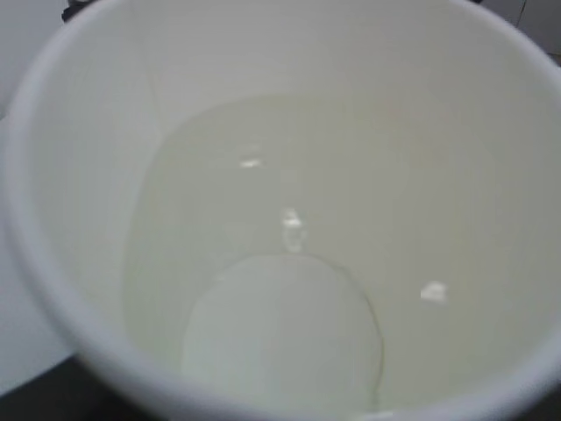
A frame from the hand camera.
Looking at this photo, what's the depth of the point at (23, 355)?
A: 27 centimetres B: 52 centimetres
A
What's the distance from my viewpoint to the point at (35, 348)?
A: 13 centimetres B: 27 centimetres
B
